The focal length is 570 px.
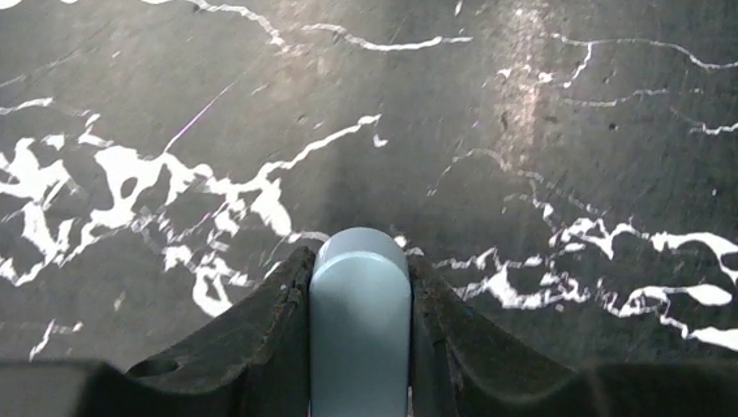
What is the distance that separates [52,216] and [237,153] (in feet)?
0.23

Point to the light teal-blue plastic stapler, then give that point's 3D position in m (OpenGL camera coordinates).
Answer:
(357, 348), at (-0.002, -0.029, -0.119)

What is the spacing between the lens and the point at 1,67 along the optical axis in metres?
0.19

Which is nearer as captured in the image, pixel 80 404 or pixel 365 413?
pixel 80 404

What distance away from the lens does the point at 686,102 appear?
18.4 cm

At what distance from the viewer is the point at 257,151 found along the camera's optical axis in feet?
0.62

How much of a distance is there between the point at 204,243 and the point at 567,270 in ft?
0.42

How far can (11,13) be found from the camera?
18.2 centimetres

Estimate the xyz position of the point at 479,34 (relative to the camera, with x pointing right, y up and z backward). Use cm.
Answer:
(3.6, 5.6, -18.1)

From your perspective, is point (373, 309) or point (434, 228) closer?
point (373, 309)

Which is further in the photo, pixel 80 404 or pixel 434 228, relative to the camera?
pixel 434 228

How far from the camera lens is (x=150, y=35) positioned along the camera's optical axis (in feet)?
0.60

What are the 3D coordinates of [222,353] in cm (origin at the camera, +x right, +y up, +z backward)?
(-2.1, -2.1, -8.1)

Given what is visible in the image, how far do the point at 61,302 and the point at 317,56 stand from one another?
12.7 centimetres

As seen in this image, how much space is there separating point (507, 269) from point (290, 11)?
11.3cm

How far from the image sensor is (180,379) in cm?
6.7

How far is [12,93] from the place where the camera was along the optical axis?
0.615ft

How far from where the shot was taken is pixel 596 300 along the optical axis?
19.8 centimetres
